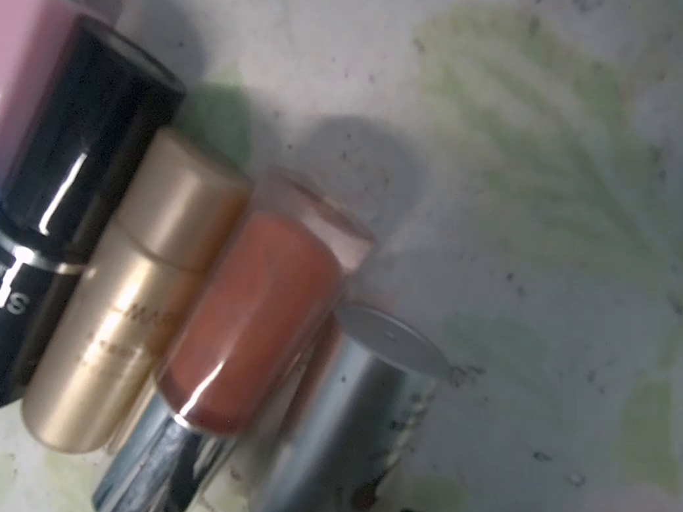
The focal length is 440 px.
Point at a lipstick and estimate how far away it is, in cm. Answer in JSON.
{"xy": [296, 246], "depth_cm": 7.2}
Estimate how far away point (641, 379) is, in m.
0.085
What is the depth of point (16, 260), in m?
0.081
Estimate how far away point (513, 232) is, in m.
0.083
